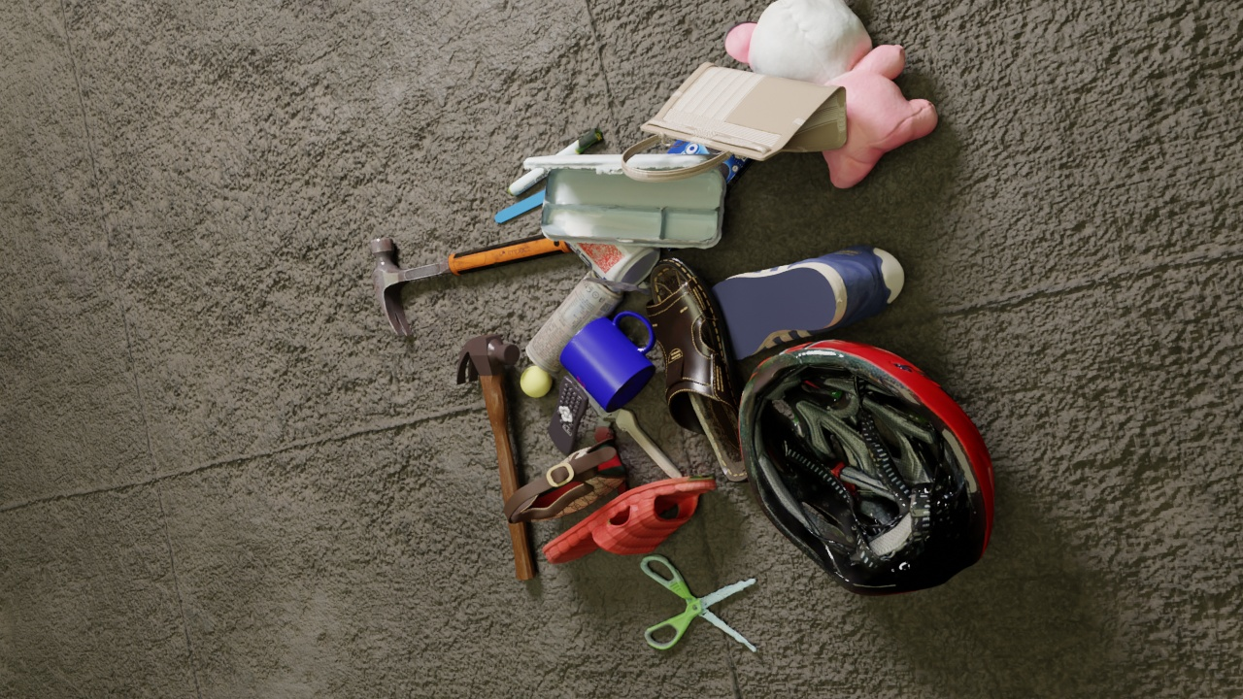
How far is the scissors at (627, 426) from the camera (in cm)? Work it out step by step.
Edge pixels: (584, 389), (681, 479)
Real span across the line of sight ≈ 16.3 cm
Span in pixels = √((681 − 584)² + (479 − 389)²) = 132 px
Focal length ≈ 890 px
Distance from the camera = focal length × real span / span in pixels = 890 × 16.3 / 132 = 109.9 cm
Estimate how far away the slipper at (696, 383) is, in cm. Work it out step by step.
Edge pixels: (680, 260), (729, 479)
Real span across the line of sight ≈ 24.9 cm
Span in pixels = √((729 − 680)² + (479 − 260)²) = 224 px
Distance from the camera = focal length × real span / span in pixels = 890 × 24.9 / 224 = 98.9 cm
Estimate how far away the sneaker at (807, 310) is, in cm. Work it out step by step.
Edge pixels: (724, 320), (900, 262)
Real span across the line of sight ≈ 19.8 cm
Span in pixels = √((900 − 724)² + (320 − 262)²) = 185 px
Distance from the camera = focal length × real span / span in pixels = 890 × 19.8 / 185 = 95.3 cm
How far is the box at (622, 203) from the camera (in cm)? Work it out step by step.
Edge pixels: (542, 207), (723, 207)
Real span across the line of sight ≈ 19.3 cm
Span in pixels = 723 − 542 = 181 px
Distance from the camera = focal length × real span / span in pixels = 890 × 19.3 / 181 = 94.9 cm
